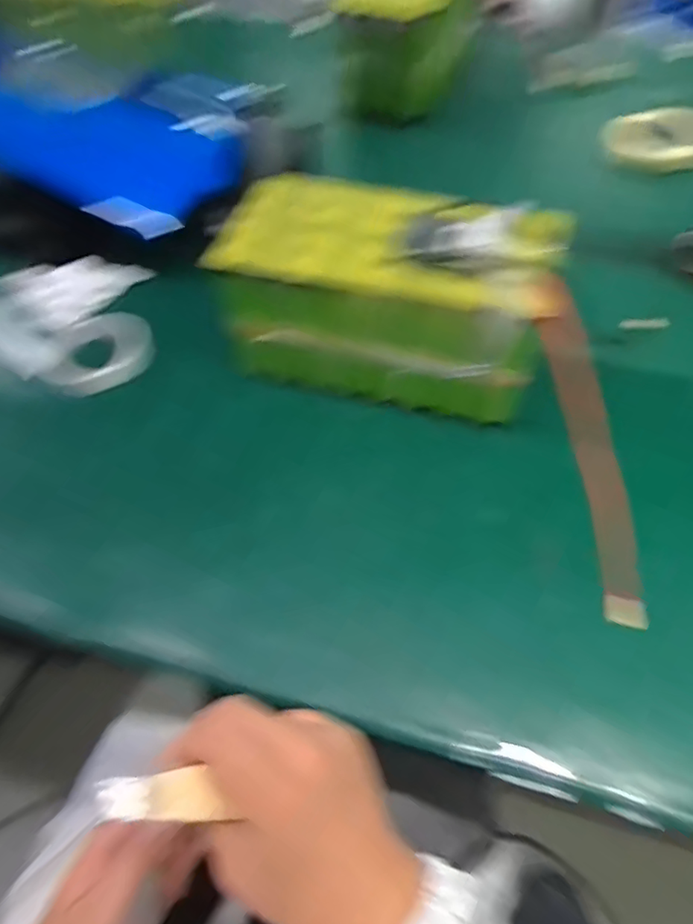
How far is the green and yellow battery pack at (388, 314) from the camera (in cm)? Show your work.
Edge pixels: (207, 247), (545, 316)
True span ≈ 33.8 cm
Span in the image = √((545 − 207)² + (316 − 247)²) = 345 px
Focal length ≈ 550 px
Depth = focal length × true span / span in the image = 550 × 33.8 / 345 = 53.9 cm
